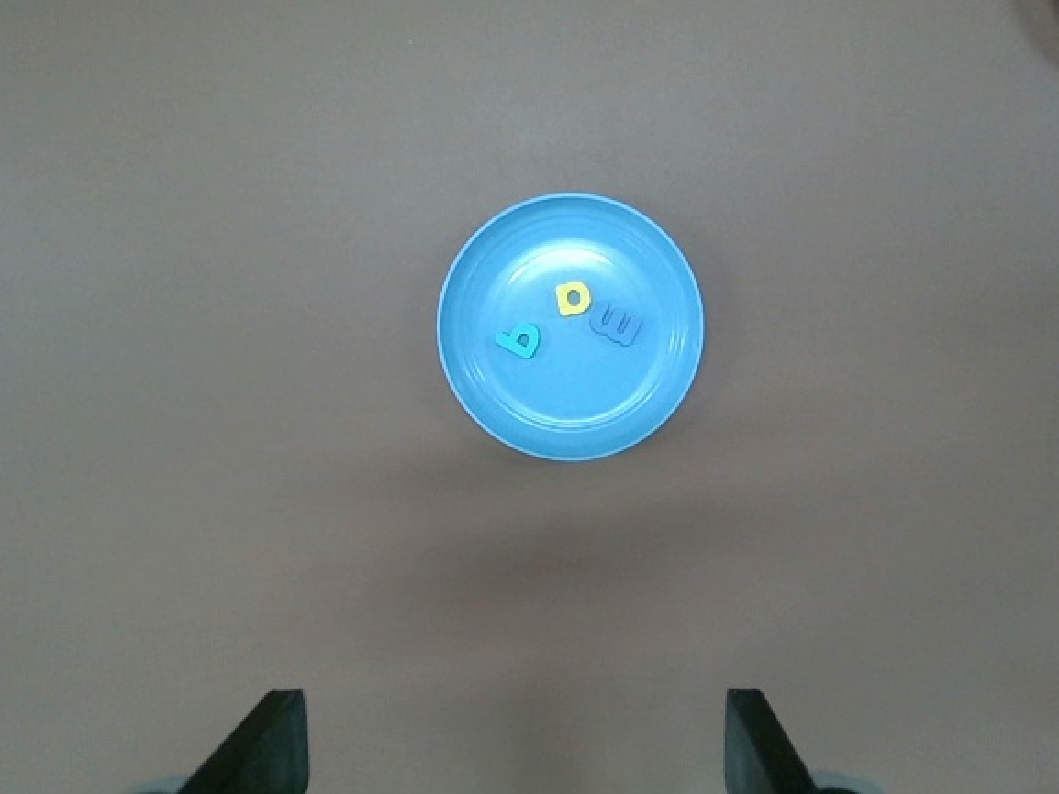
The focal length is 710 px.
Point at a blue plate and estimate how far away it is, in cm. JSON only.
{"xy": [571, 318], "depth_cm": 54.3}
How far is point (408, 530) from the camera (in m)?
0.58
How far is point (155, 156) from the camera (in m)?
0.52
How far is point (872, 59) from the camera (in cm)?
51.2
